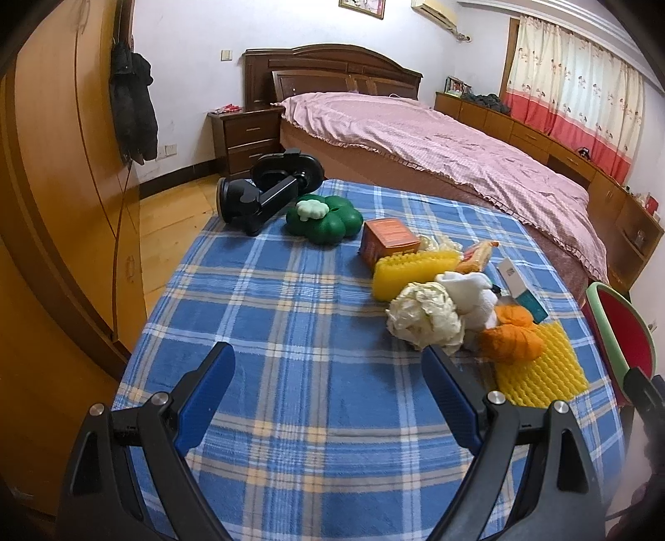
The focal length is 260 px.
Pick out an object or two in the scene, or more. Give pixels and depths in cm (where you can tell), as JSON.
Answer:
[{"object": "wooden wardrobe", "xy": [54, 187]}, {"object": "black phone mount", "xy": [270, 187]}, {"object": "orange wad", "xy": [513, 339], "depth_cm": 16.3}, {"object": "blue plaid table", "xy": [291, 291], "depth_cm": 24.7}, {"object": "orange box", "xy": [389, 241], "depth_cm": 24.3}, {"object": "crumpled cream paper ball", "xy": [424, 314], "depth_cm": 17.4}]

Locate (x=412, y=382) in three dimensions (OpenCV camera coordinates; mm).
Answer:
(67, 86, 186)

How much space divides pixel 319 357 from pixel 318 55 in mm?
2301

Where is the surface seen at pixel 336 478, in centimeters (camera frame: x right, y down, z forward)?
(0.4, 13.5, 13.1)

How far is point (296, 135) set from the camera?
4.585 ft

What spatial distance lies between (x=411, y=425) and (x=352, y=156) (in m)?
1.201

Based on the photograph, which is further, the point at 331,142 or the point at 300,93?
the point at 300,93

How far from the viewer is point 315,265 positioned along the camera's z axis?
27.6 cm

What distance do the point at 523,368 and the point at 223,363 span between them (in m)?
0.226

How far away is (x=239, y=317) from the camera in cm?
22.0

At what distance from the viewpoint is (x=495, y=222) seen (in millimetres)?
393

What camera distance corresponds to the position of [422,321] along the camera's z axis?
6.87 inches

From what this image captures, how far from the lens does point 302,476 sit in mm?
130

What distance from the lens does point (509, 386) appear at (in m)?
0.162

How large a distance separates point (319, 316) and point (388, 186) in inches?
37.98

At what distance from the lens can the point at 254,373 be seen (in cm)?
18.4

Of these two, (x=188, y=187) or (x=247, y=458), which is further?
(x=188, y=187)

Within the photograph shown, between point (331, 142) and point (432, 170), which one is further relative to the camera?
point (331, 142)
